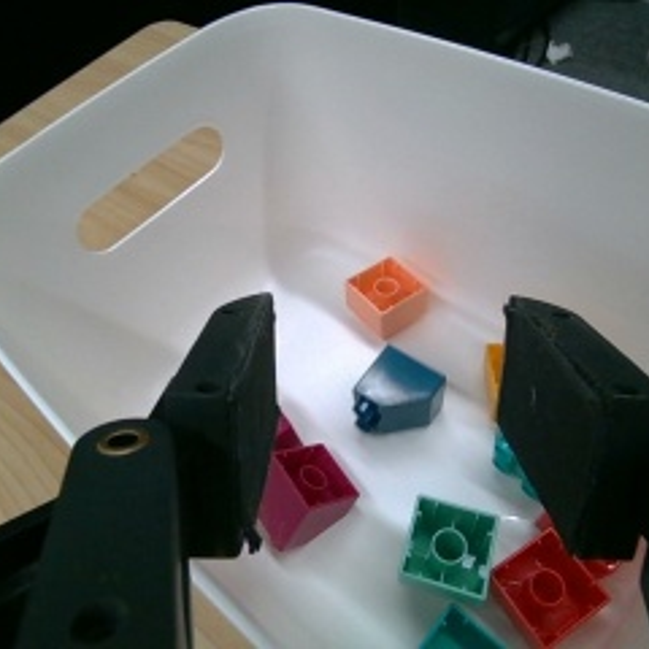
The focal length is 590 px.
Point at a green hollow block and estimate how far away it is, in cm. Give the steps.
Location: (450, 547)
Edges: (409, 538), (490, 560)
Size in the image = √((490 − 409)² + (560 − 538)²) = 84 px
Physical size ≈ 3.3 cm
Depth = focal length × physical size ÷ size in the image = 590 × 3.3 ÷ 84 = 23.2 cm
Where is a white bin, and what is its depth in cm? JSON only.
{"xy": [417, 152], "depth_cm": 26.2}
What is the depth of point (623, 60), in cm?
149.9
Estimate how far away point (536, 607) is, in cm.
22.1
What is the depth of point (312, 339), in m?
0.32
